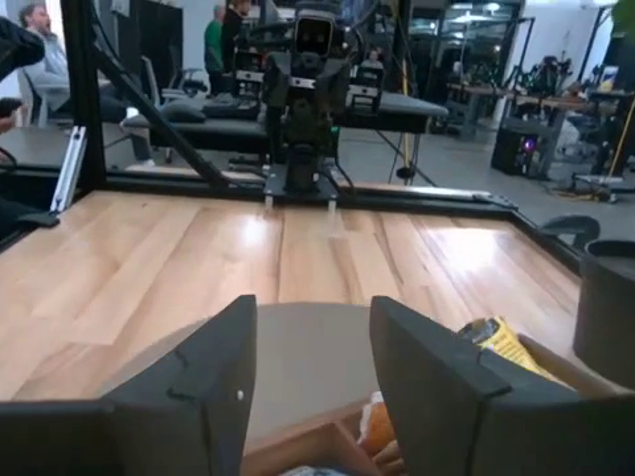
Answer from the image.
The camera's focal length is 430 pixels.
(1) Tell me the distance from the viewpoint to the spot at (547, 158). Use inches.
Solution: Roughly 180.1 inches from the viewpoint.
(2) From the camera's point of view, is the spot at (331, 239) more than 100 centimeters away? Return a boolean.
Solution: false
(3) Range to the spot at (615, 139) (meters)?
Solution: Maybe 4.409 meters.
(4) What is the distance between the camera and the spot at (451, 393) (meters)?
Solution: Roughly 0.070 meters from the viewpoint.
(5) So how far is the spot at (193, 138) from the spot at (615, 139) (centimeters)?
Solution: Straight line: 469.1 centimeters.
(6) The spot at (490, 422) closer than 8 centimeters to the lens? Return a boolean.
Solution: true
